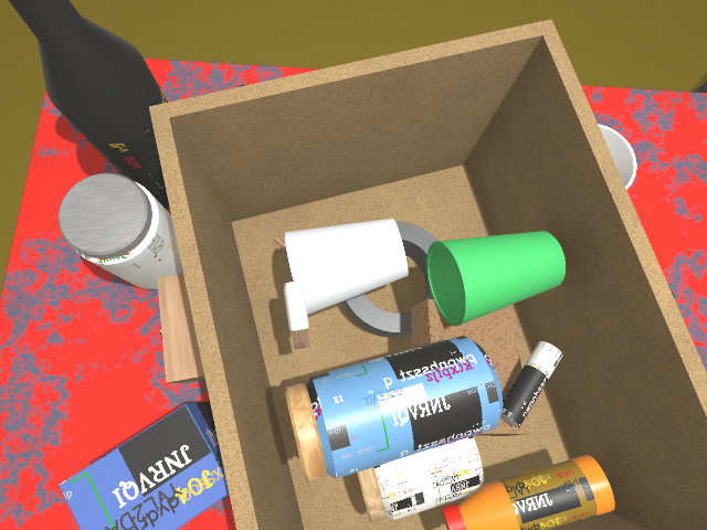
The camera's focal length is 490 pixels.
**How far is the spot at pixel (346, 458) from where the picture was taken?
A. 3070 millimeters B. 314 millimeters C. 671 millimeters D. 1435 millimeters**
B

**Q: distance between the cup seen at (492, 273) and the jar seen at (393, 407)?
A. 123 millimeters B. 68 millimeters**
A

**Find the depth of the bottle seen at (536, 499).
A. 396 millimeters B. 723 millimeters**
A

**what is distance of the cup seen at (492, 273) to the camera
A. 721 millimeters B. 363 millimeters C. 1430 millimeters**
B

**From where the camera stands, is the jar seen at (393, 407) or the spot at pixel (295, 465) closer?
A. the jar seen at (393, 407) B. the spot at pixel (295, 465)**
A

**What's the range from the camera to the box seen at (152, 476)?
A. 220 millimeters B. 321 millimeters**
B

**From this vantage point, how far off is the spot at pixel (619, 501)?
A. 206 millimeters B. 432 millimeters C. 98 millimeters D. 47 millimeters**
B

